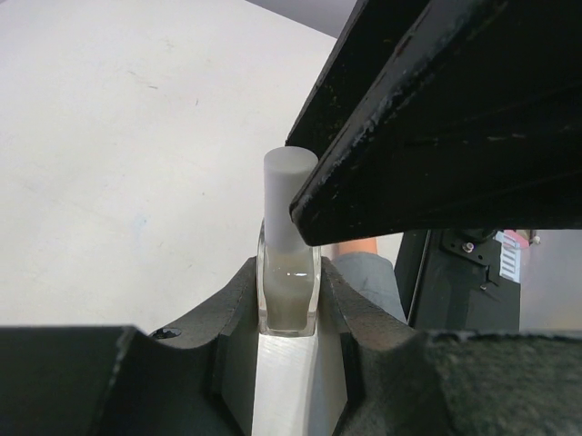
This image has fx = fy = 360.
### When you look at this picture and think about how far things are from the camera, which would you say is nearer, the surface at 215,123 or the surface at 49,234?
the surface at 49,234

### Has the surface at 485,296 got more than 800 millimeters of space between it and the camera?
nope

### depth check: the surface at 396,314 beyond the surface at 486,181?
yep

